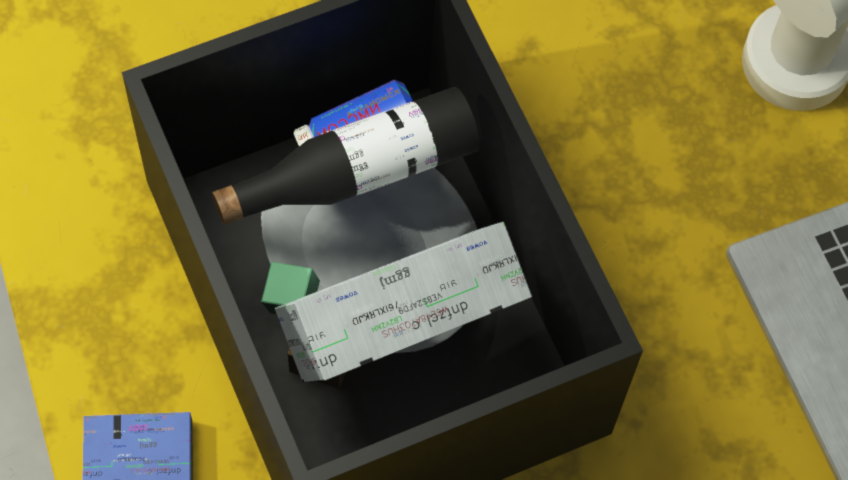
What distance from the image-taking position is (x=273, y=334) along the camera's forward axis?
1.85m

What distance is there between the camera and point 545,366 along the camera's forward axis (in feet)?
6.05

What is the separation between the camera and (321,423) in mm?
1815

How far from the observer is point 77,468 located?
1.79m

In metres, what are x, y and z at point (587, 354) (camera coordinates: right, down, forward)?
(0.142, 0.100, 1.747)

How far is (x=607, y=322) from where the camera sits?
164.4cm

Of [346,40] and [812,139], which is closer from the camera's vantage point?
[346,40]

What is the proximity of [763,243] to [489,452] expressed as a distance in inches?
14.52

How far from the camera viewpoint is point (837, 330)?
6.090 ft

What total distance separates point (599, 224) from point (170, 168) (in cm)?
44.6

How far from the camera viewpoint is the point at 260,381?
160.1cm

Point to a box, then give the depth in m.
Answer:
[403, 303], 1.668 m

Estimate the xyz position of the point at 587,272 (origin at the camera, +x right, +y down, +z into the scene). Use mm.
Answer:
(134, 27, 1646)

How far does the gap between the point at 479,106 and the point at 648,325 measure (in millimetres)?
266

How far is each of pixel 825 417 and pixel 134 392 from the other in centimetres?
62.8

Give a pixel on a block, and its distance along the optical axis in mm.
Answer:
[288, 285], 1724 mm

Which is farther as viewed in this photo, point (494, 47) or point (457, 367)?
point (494, 47)

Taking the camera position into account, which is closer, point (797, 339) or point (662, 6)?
point (797, 339)

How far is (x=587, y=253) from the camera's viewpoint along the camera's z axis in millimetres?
1653
